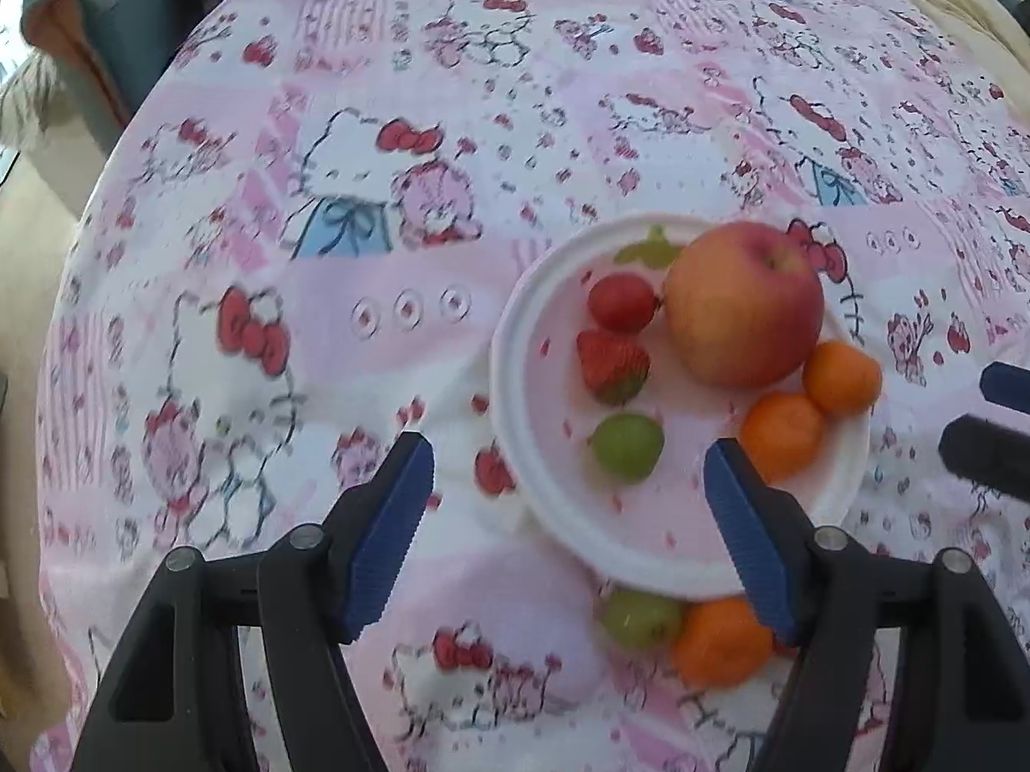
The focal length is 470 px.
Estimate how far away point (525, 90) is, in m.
0.304
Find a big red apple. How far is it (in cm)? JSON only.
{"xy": [745, 295], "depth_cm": 18.8}
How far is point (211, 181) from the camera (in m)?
0.212
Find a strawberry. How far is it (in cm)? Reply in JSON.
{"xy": [612, 360], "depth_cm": 20.9}
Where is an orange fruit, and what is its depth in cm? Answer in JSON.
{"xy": [842, 377], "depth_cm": 19.6}
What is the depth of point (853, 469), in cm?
19.9
